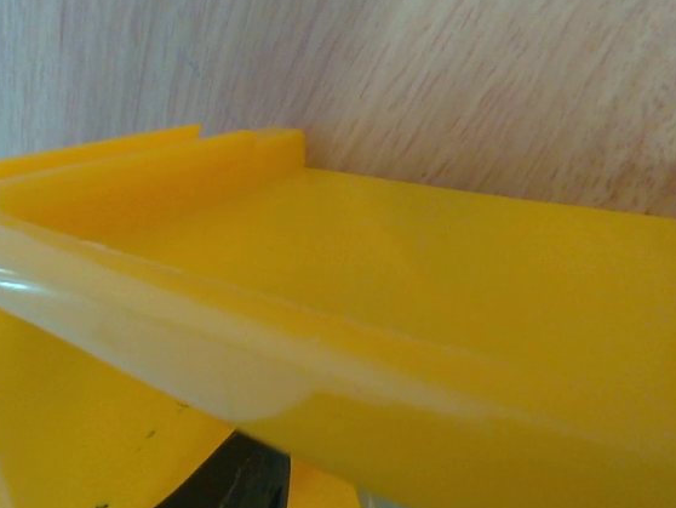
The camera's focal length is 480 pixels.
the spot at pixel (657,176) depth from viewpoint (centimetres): 8.2
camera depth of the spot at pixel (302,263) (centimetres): 7.0
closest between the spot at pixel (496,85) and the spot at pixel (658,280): spot at pixel (658,280)
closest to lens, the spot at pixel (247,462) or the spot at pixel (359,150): spot at pixel (247,462)
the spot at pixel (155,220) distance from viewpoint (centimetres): 8.1
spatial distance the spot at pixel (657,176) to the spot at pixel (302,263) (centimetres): 6.5
